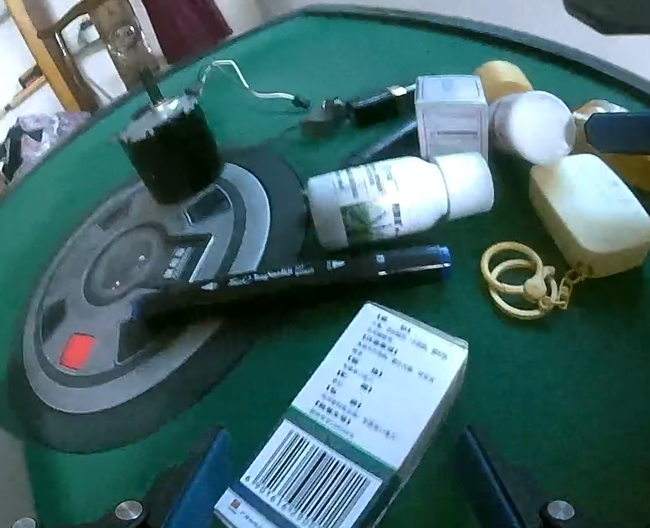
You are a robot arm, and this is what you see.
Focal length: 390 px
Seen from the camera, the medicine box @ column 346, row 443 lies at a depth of 3.6 inches.
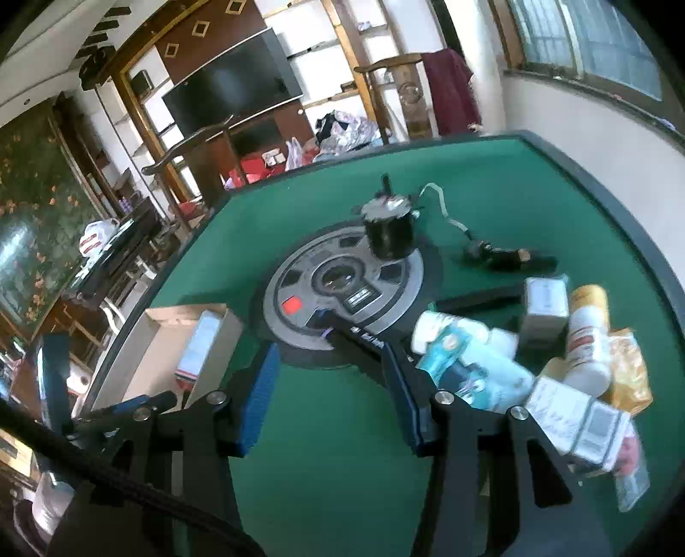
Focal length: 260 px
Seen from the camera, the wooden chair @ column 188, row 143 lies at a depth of 30.0 inches.
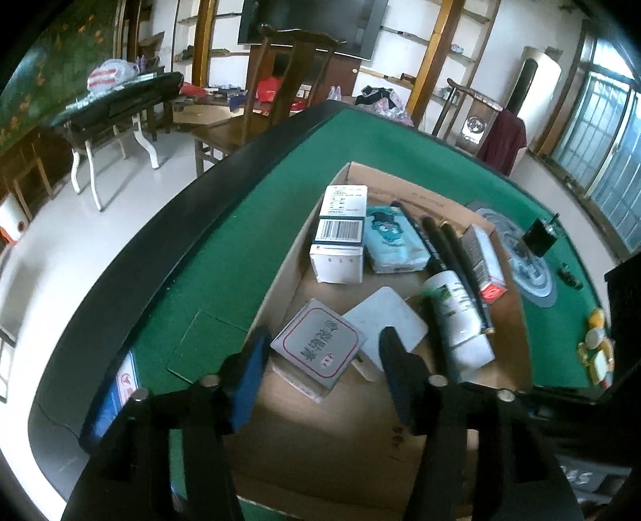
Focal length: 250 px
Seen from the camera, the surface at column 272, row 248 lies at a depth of 7.8 inches.
